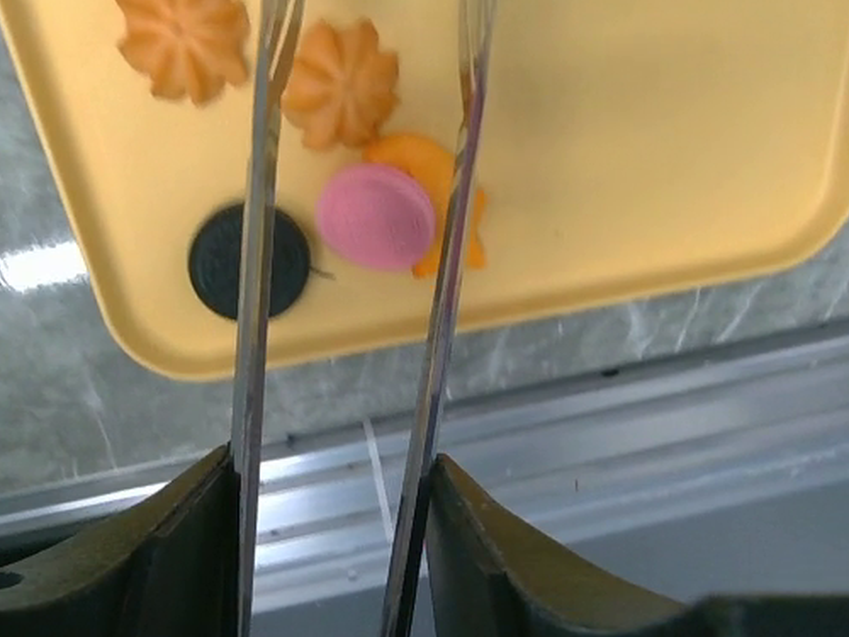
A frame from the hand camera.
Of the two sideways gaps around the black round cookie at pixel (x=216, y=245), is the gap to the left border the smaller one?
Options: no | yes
yes
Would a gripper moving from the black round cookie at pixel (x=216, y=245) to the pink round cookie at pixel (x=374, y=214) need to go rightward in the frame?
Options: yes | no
yes
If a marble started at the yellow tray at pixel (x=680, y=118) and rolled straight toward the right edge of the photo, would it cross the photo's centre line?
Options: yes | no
no
